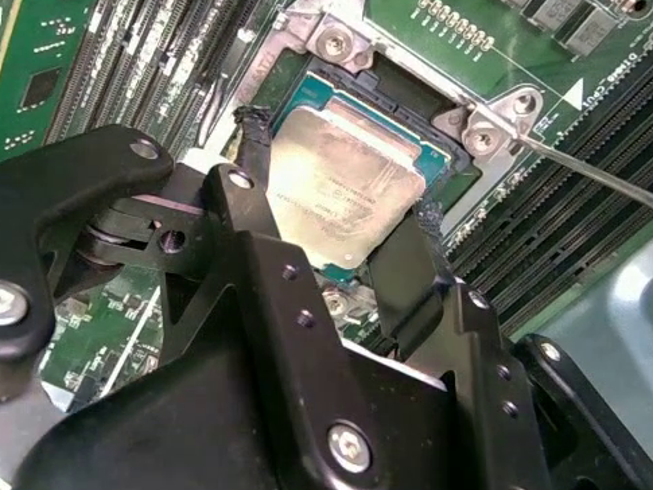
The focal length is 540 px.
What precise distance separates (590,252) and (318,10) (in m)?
0.109

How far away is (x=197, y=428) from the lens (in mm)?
62

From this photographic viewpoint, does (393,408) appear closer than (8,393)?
No

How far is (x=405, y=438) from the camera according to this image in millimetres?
79

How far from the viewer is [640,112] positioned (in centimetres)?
14.3

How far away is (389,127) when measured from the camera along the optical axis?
0.468 feet

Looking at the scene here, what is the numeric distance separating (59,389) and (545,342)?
0.185 meters

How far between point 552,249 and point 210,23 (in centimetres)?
11.8

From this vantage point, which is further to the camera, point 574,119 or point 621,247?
point 621,247

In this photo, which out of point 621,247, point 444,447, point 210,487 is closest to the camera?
point 210,487

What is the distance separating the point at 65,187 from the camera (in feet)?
0.266

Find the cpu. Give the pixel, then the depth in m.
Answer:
[346,183], 0.146 m

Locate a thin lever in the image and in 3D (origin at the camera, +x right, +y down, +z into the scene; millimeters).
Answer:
[615,181], at (58, -13, 111)

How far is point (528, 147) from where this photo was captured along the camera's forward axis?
13.7 centimetres

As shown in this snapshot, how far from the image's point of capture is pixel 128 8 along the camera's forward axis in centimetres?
12.4

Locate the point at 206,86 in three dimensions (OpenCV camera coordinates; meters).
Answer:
(-0.032, -0.042, 0.137)

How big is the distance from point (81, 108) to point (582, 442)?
0.458 ft

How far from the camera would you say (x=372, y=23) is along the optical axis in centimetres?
12.9

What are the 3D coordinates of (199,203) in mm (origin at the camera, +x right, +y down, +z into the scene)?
(-26, -8, 106)
